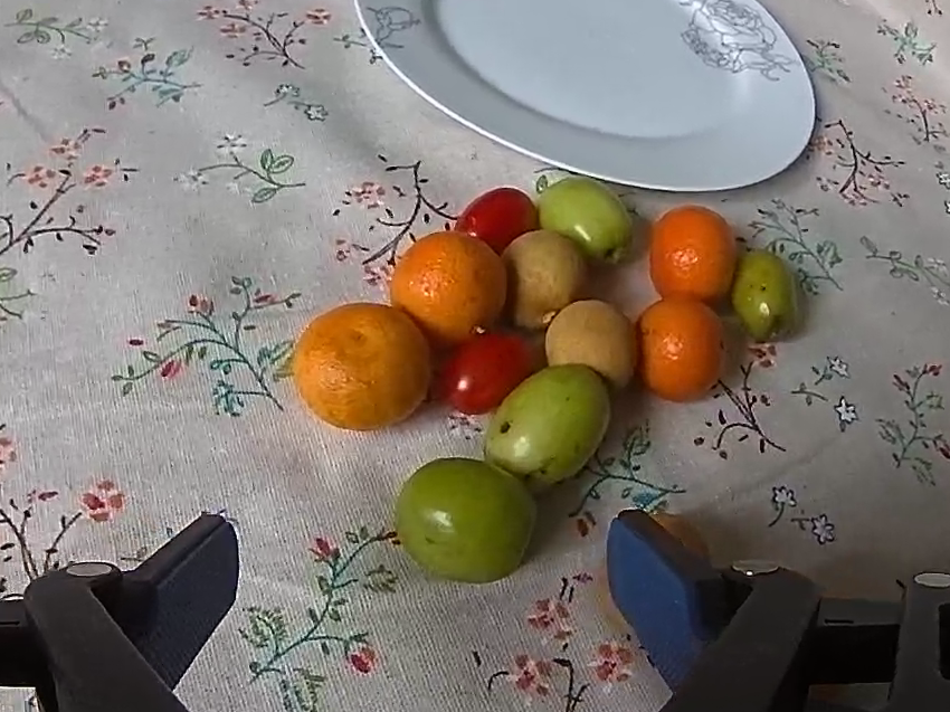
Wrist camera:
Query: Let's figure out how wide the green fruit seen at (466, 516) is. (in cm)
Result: 3.2 centimetres.
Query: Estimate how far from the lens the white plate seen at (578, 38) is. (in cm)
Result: 33.8 centimetres.
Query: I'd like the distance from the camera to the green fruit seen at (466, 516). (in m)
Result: 0.183 metres.
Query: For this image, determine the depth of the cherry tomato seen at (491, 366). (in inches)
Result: 8.6 inches.
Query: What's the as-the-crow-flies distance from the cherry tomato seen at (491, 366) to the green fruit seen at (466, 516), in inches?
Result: 1.9 inches.
